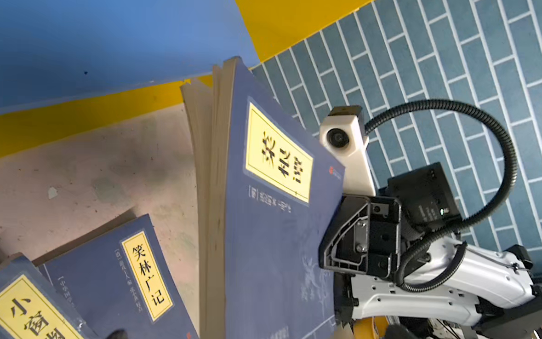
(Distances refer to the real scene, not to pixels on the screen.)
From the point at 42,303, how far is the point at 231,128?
0.245 meters

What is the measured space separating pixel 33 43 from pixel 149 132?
0.264 metres

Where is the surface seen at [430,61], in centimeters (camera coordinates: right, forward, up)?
(34.3, 68.1, 21.6)

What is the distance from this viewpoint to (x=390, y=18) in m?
0.679

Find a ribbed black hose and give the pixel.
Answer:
(443, 105)

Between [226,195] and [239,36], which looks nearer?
[226,195]

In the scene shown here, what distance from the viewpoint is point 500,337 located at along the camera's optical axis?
47.3 centimetres

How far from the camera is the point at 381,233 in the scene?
0.273 meters

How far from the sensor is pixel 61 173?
316mm

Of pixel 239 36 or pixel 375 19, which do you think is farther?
pixel 375 19

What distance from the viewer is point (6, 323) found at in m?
0.229

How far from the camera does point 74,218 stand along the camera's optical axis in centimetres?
31.6

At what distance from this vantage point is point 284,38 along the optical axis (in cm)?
48.6

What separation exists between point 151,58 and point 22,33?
0.105 metres

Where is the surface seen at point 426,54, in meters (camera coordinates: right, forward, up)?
(0.333, 0.680, 0.231)

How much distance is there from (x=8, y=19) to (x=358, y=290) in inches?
19.35

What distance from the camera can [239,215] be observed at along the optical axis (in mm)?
123

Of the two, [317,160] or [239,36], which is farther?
[239,36]
